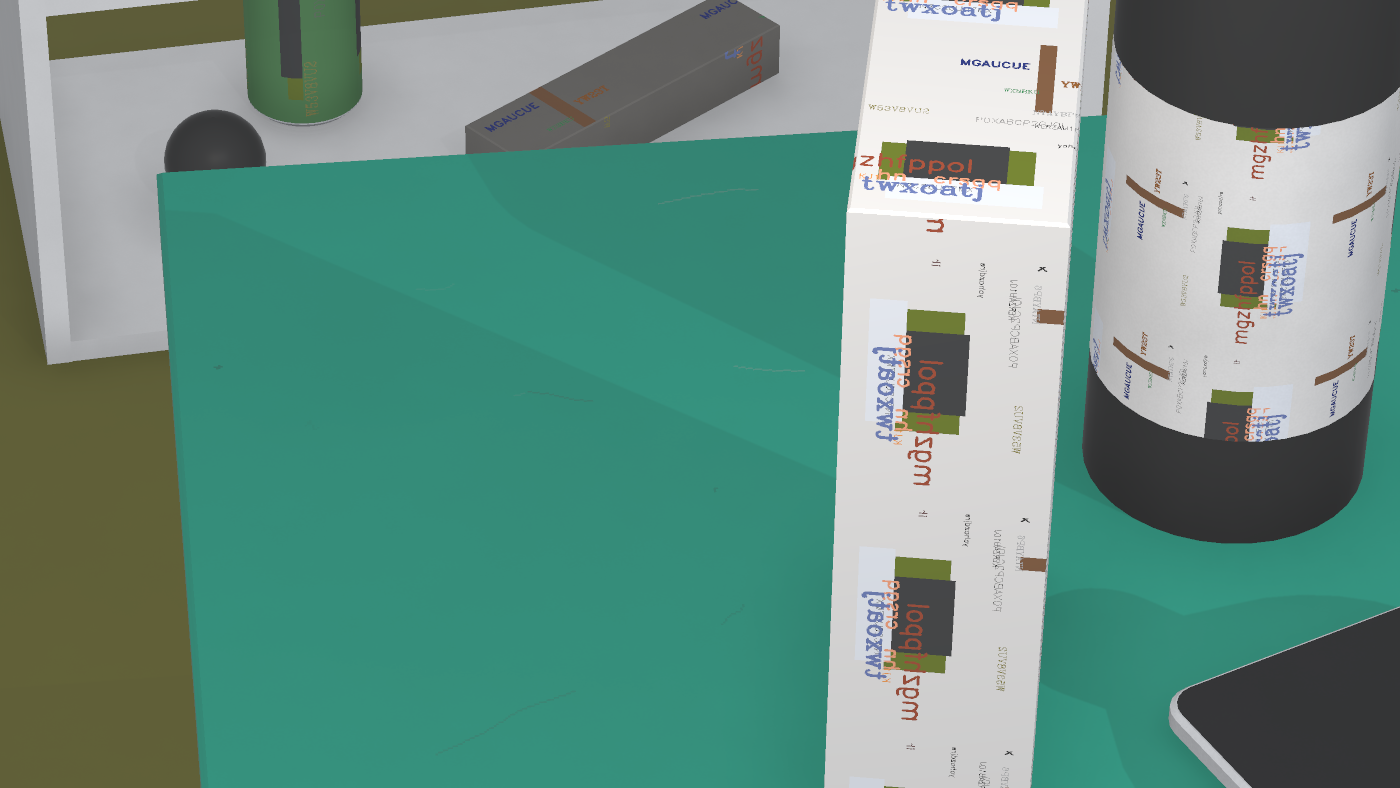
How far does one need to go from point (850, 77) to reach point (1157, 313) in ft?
4.82

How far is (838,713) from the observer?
4.377 ft

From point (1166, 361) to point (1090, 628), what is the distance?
8.3cm

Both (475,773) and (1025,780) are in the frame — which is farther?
(475,773)

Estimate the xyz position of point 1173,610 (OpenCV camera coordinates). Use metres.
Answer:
(0.143, 0.065, 1.553)

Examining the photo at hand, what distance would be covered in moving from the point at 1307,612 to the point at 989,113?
1.098 feet

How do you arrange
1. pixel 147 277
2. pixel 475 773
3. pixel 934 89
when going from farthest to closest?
pixel 147 277
pixel 475 773
pixel 934 89

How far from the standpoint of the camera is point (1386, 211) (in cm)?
152.9

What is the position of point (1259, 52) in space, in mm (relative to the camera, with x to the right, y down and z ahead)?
(159, -97, 1467)

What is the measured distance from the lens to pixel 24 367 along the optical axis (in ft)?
9.15

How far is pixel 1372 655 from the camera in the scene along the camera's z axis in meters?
1.52

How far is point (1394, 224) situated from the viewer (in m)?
1.71

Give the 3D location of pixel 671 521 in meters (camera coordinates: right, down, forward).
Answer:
(-0.009, 0.039, 1.583)

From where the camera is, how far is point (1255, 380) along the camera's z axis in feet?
5.05

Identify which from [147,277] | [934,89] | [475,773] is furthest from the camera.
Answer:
[147,277]

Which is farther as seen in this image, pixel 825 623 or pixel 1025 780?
pixel 825 623

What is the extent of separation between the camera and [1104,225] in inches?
61.00

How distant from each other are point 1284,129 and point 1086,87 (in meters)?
1.35

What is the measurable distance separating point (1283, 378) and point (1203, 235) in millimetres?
58

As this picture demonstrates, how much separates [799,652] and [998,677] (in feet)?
0.72

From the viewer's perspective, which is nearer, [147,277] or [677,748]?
[677,748]

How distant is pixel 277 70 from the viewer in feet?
9.59

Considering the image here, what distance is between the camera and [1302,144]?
148.7 centimetres
